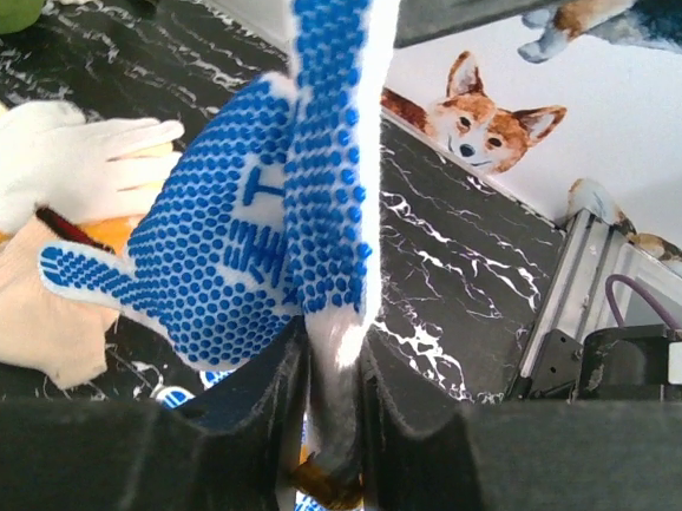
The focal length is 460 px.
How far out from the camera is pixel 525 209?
1.922 ft

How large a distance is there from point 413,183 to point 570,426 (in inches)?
21.04

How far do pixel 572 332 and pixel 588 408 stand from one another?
0.534 meters

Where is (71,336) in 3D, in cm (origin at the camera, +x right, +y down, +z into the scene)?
(-19.1, 5.8, 32.0)

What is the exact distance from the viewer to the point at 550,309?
515mm

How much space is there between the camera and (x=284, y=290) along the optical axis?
135mm

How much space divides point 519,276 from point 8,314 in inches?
19.00

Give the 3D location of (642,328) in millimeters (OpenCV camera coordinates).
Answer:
(221, 54, 339)

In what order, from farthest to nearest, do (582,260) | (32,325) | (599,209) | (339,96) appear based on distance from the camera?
(599,209)
(582,260)
(32,325)
(339,96)

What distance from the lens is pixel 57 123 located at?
431mm

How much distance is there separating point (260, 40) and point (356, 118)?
58.7cm

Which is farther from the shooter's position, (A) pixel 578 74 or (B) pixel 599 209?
(B) pixel 599 209

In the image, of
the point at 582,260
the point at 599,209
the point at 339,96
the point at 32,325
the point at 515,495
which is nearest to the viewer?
the point at 515,495

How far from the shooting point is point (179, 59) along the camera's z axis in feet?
1.819

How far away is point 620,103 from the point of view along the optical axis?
51.1 centimetres

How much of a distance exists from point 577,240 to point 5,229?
615mm

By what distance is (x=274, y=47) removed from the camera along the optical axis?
24.07 inches

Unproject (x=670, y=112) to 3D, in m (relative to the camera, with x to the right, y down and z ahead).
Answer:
(0.346, -0.150, 0.491)

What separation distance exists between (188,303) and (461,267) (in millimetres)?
411

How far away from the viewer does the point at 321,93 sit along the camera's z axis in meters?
0.097

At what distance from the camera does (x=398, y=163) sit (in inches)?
22.22

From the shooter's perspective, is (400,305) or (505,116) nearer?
(400,305)
